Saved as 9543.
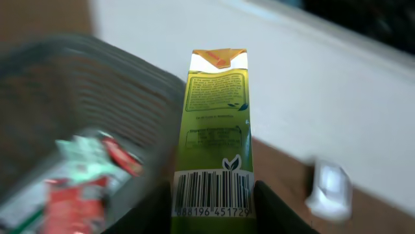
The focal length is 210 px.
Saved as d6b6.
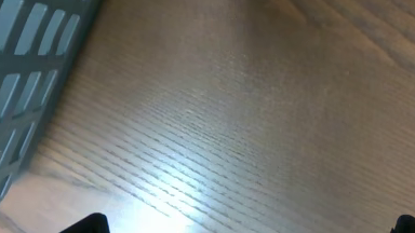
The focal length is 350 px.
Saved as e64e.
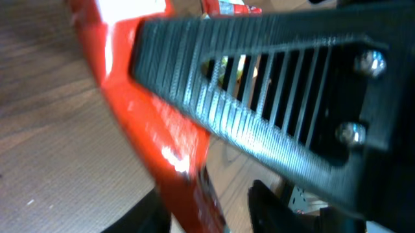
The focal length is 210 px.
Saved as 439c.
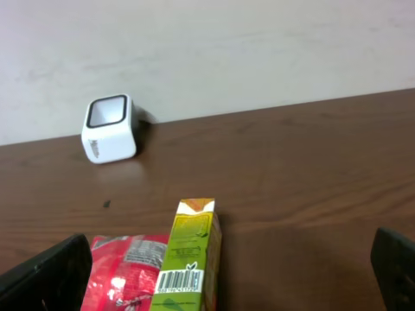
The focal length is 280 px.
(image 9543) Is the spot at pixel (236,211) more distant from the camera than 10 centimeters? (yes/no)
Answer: No
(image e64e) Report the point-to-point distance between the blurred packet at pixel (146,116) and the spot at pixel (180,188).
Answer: 2.3 centimeters
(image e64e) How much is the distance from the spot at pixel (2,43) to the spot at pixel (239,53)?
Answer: 28.0 centimeters
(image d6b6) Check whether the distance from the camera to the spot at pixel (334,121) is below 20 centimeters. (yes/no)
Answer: No
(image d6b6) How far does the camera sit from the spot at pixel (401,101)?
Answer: 25.2 centimeters
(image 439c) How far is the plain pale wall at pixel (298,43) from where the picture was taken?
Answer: 53.2 centimeters
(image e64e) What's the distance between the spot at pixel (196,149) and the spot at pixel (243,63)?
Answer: 2.8 centimeters
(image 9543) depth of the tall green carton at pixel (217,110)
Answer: 9.8 centimeters
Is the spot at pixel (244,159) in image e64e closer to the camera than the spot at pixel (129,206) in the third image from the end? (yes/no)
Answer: No
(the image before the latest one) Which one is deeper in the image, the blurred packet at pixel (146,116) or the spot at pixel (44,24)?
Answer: The spot at pixel (44,24)
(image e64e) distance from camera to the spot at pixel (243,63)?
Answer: 5.5 centimeters
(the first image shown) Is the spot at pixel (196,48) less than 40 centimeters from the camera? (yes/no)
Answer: No
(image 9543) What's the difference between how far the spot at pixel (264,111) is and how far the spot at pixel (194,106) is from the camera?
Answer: 50.2 centimeters
